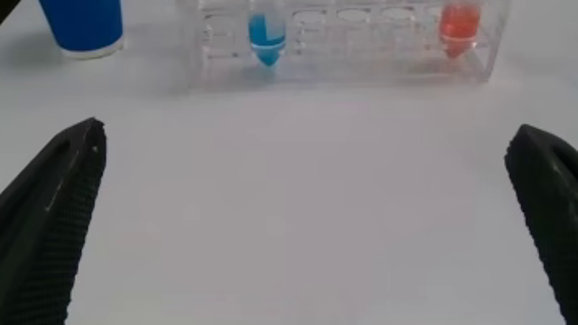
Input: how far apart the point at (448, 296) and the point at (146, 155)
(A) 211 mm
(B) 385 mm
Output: (A)
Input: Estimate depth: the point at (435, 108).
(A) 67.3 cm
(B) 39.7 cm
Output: (B)
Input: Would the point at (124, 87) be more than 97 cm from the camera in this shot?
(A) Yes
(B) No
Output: (B)
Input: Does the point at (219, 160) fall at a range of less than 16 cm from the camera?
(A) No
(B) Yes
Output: (A)
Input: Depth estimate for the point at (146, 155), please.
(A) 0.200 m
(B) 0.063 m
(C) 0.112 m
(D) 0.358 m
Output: (D)
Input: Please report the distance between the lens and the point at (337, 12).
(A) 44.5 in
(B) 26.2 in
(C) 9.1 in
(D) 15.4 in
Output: (D)
